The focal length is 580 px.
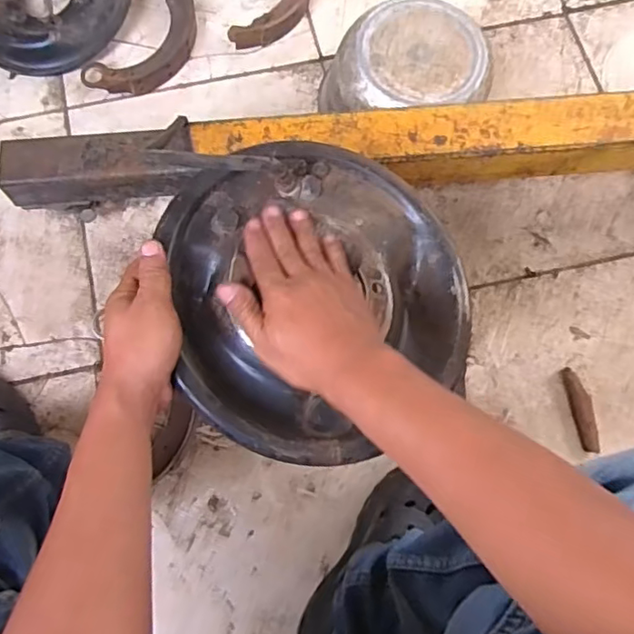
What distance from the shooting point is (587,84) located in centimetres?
94.7

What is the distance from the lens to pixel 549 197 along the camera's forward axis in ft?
2.928

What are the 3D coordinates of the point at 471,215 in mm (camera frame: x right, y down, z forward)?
(210, -147, 861)

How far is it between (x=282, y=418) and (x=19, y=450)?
328 millimetres

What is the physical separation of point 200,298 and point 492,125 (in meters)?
0.436

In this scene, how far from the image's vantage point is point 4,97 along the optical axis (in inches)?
31.91

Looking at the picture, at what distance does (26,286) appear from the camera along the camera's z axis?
29.23 inches

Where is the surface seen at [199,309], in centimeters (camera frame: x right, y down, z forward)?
(-10.0, -0.7, 46.8)

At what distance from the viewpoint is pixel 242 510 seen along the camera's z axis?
0.721 meters

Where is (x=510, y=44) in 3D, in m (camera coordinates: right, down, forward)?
(0.292, -0.429, 0.945)

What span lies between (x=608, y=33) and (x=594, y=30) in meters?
0.021

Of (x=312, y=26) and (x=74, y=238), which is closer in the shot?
(x=74, y=238)

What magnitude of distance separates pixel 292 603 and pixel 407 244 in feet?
1.483

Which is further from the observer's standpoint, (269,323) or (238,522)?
(238,522)

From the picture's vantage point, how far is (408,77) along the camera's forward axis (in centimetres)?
76.2

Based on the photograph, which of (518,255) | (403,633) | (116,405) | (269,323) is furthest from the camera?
(518,255)

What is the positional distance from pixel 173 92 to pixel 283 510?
24.54 inches

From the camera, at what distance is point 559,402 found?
0.810 meters

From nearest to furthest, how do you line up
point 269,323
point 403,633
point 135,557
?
point 135,557
point 269,323
point 403,633

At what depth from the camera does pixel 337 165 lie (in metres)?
0.520

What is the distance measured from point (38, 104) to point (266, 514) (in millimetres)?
682

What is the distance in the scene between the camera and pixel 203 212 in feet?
1.541

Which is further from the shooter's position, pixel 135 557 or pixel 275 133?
pixel 275 133
